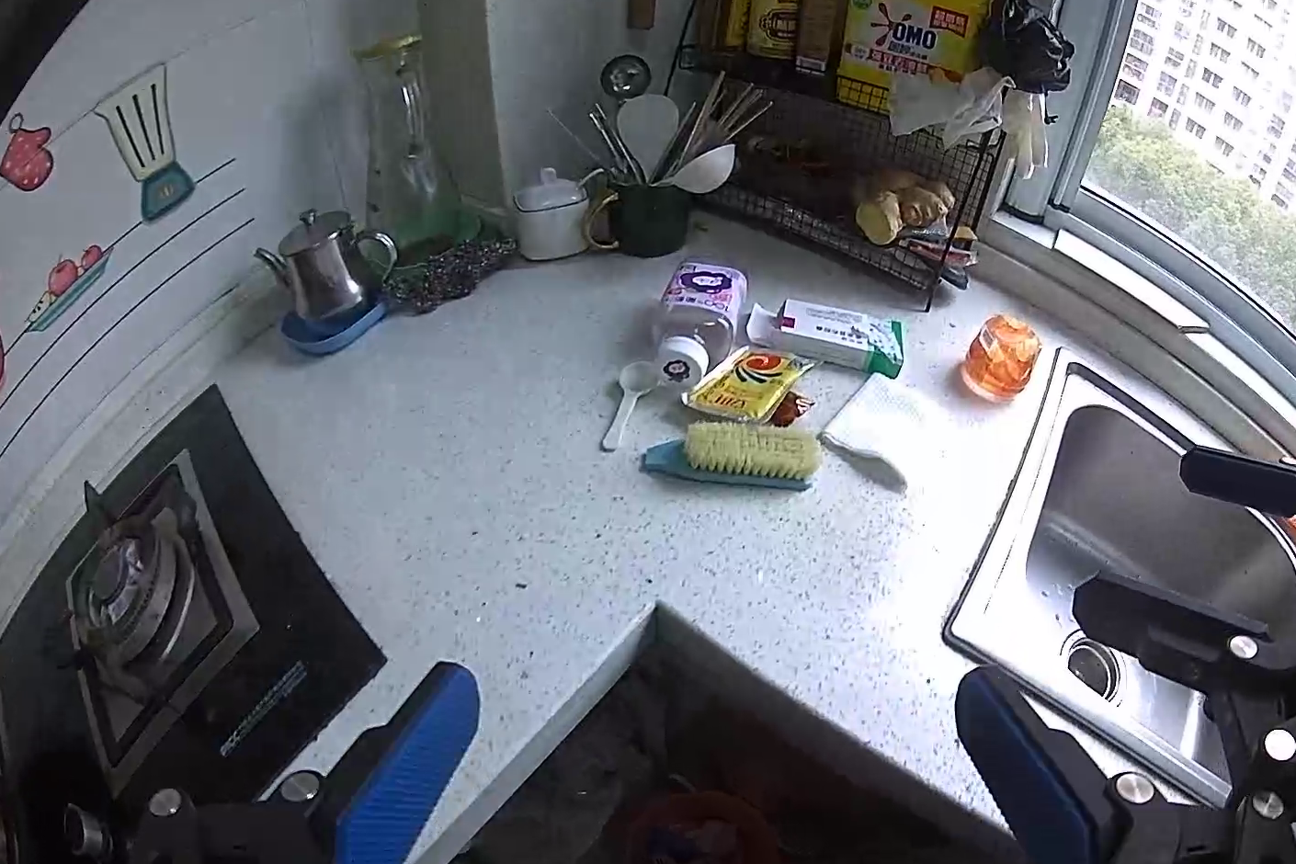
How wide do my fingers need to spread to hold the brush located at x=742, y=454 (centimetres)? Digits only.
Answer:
3.9
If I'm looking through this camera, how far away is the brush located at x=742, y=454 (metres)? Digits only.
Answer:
0.363
